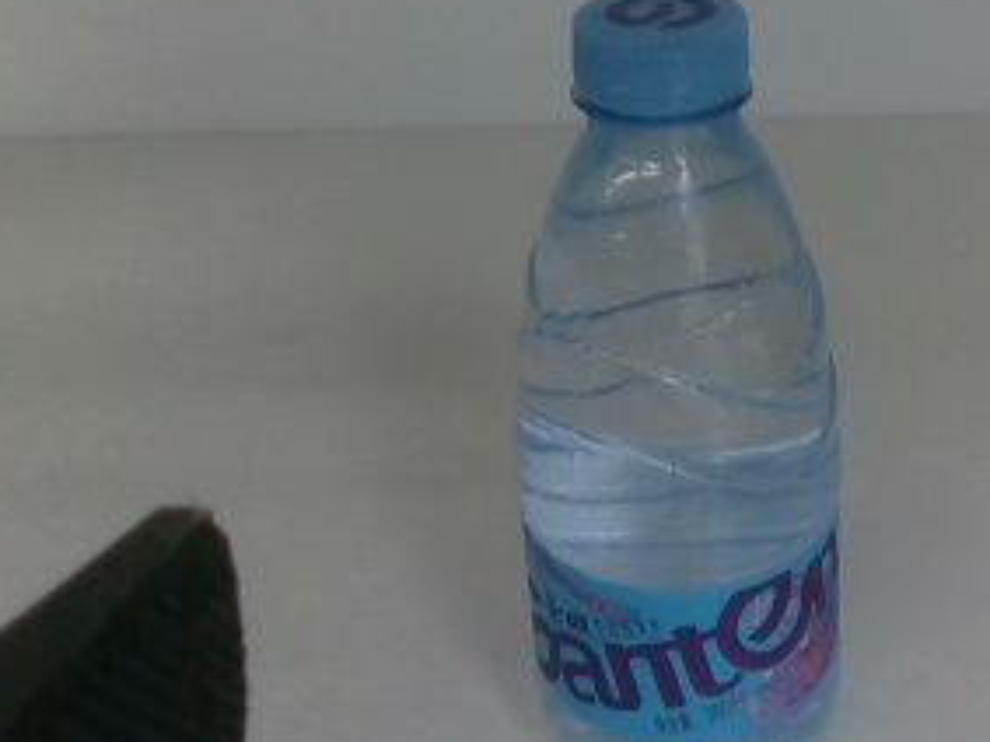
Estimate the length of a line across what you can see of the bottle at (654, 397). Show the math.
Actual size ≈ 5.9 cm
Edge pixels: (519, 397), (834, 397)
Apparent size = 834 - 519 = 315 px
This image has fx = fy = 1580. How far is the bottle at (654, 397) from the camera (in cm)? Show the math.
Depth = focal length · actual size / apparent size = 1580 · 5.9 / 315 = 29.6 cm
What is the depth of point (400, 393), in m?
0.469
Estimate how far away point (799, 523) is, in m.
0.292
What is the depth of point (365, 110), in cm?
65.2
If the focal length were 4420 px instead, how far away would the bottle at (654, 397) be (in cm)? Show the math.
Depth = focal length · actual size / apparent size = 4420 · 5.9 / 315 = 82.8 cm
